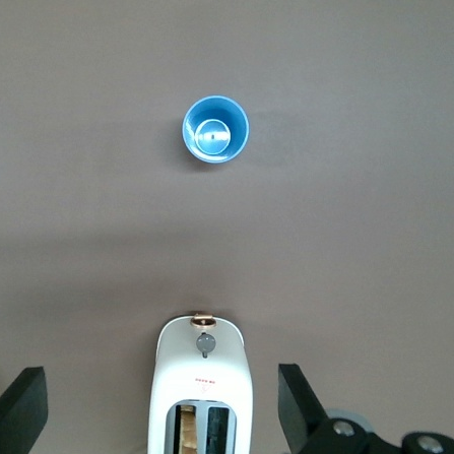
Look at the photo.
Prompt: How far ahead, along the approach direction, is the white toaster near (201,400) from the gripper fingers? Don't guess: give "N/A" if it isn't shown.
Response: 0.303m

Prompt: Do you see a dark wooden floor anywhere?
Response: No

